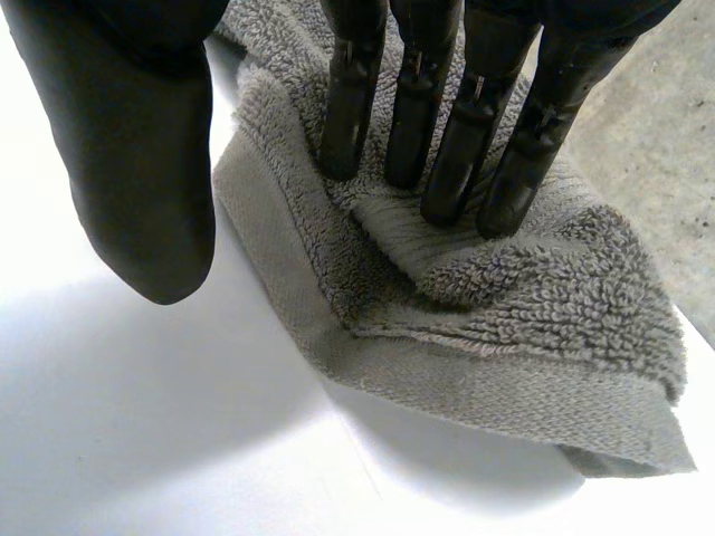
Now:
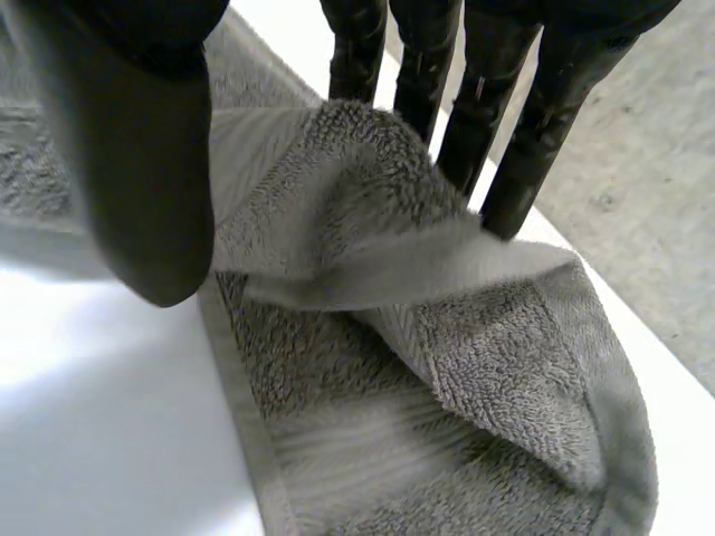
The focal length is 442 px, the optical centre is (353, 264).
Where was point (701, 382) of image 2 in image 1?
out of view
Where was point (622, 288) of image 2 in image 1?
[711, 330]
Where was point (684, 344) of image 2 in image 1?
out of view
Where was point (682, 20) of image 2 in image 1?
out of view
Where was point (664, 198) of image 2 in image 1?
out of view
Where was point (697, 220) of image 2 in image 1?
out of view
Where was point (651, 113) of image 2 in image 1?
out of view
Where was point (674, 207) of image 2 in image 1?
out of view
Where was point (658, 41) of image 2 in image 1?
out of view
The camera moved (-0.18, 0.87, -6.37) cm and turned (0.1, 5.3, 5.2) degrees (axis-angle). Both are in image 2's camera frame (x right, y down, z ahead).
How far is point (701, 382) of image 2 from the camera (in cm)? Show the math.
Same point in image 1: out of view, so can't triangulate
Estimated depth: about 55.8 cm
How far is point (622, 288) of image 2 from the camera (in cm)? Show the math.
Same point in image 1: (711, 330)
Lens distortion: small
Corrected for the turn = (711, 330) rotated by (-0.1, -5.3, -5.2) degrees = (652, 298)
Parallax in x = 652 - 622 = 30 px
Pixels from centre = 652 - 353 = 299 px
Depth = (focal length * move right - pixels from centre * move ahead) / parallax = (442 * (-0.18) - 299 * (-6.37)) / 30 = (-79.56 - (-1904.63)) / 30 = 1825.07 / 30 = 60.8 cm
